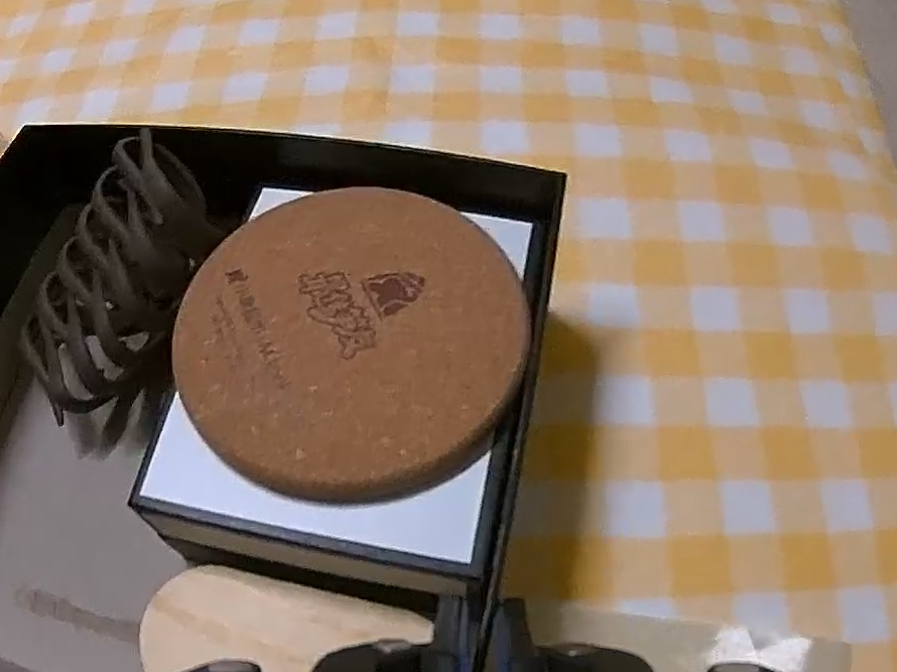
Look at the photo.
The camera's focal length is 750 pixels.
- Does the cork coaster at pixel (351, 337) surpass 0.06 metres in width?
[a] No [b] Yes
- b
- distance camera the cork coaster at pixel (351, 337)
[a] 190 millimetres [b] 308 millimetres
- a
